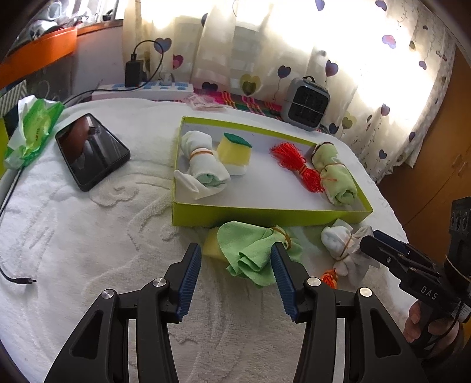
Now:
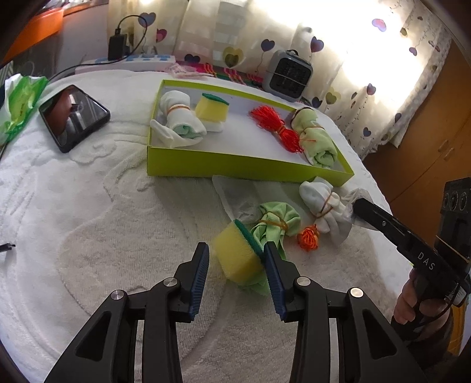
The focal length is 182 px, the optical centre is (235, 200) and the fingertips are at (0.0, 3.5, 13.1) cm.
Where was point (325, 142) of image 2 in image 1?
[345, 181]
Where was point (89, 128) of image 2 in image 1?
[109, 168]
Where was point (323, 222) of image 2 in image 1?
[342, 265]
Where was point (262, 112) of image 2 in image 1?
[283, 150]
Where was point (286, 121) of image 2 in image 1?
[307, 158]
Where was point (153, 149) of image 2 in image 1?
[178, 204]
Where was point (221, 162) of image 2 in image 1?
[246, 212]
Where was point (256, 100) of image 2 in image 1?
[277, 136]
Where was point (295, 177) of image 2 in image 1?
[317, 221]
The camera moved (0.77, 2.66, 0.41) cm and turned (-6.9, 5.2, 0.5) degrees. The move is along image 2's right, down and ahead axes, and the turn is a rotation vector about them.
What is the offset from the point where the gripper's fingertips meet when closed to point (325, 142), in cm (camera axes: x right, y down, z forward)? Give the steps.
Same point in image 1: (345, 181)
Lens distortion: too large to triangulate
Estimated depth ≈ 22.7 cm
Right of the camera ≈ 12.9 cm
Down from the camera ≈ -8.3 cm
Offset = (right, down, depth) - fingertips = (12.9, -8.3, 22.7) - (0.0, 3.5, 13.1) = (12.9, -11.8, 9.6) cm
Between the fingers? no
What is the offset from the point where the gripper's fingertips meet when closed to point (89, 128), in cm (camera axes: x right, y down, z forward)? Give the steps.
Same point in image 1: (109, 168)
Lens distortion: too large to triangulate
Estimated depth ≈ 14.2 cm
Right of the camera ≈ -16.2 cm
Down from the camera ≈ -8.0 cm
Offset = (right, down, depth) - fingertips = (-16.2, -8.0, 14.2) - (0.0, 3.5, 13.1) = (-16.2, -11.5, 1.1) cm
Between the fingers? no
